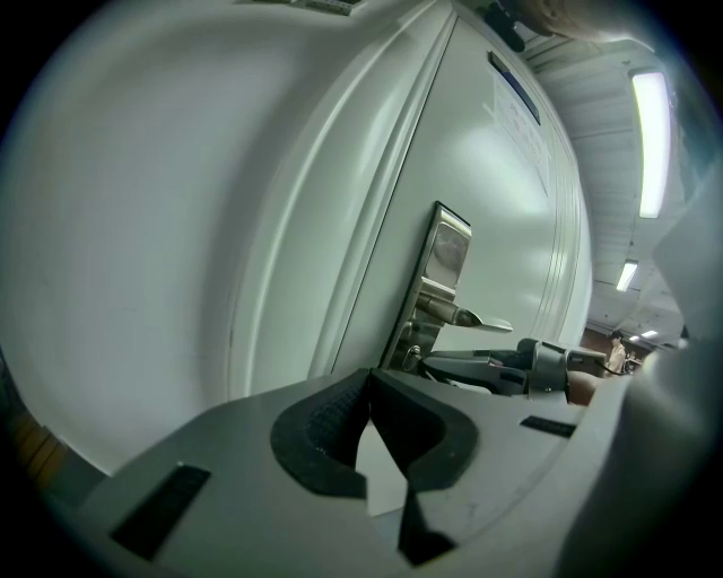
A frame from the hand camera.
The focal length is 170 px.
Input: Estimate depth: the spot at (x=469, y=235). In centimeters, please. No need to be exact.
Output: 21 cm
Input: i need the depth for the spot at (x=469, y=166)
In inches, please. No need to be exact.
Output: 8 in
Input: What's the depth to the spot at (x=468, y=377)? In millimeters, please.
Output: 139 mm
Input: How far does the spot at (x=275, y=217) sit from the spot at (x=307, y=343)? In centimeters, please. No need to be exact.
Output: 12 cm
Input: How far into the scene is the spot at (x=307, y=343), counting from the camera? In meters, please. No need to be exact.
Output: 0.16 m
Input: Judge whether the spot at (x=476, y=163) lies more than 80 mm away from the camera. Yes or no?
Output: yes
